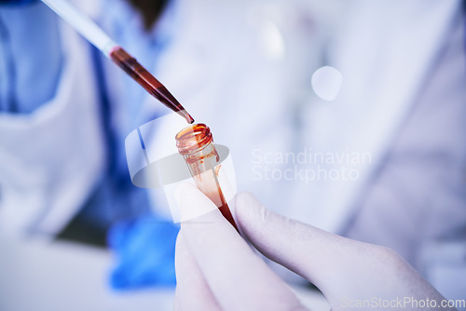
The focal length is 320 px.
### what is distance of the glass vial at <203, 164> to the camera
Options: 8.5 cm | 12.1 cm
12.1 cm

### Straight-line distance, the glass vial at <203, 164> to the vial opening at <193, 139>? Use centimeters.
1.3 cm

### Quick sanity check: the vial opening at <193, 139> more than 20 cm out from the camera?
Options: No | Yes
No

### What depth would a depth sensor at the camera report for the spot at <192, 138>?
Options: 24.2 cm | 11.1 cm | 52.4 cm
11.1 cm

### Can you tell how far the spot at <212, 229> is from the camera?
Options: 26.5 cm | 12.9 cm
12.9 cm

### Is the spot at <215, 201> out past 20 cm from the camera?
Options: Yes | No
No

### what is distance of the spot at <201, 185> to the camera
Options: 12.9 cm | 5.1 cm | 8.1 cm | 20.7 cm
12.9 cm

